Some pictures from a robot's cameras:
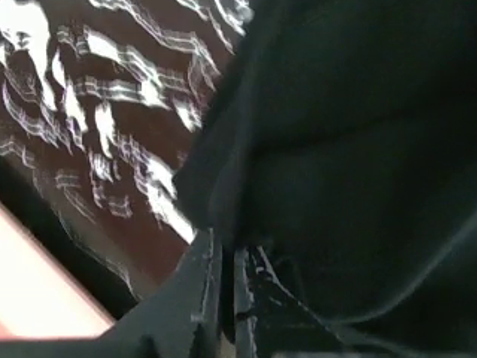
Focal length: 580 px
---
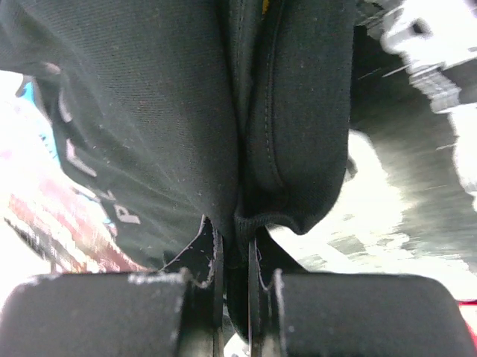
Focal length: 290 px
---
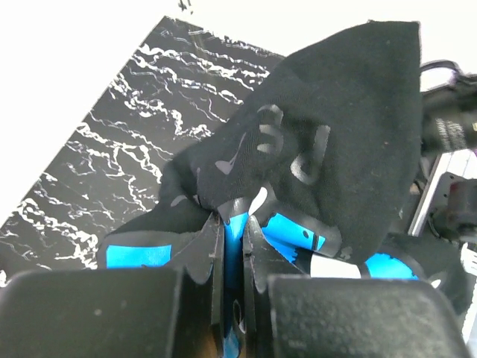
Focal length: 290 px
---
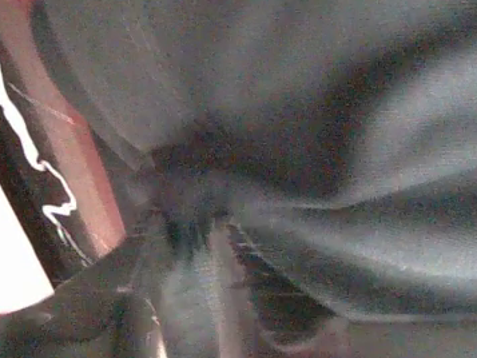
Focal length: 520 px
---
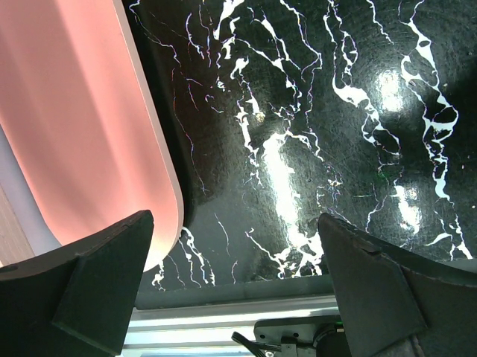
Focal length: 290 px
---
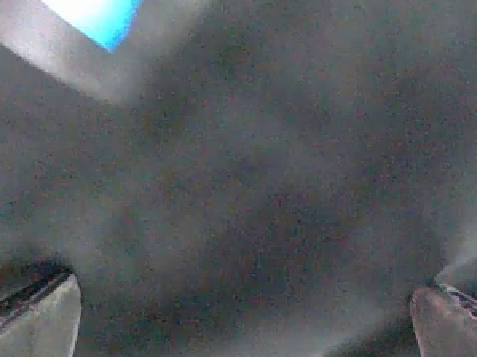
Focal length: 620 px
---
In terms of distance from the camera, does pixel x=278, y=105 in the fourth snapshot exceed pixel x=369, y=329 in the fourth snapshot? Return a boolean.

true

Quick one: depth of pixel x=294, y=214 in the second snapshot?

11.7cm

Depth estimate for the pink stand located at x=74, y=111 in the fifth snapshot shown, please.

29.3cm

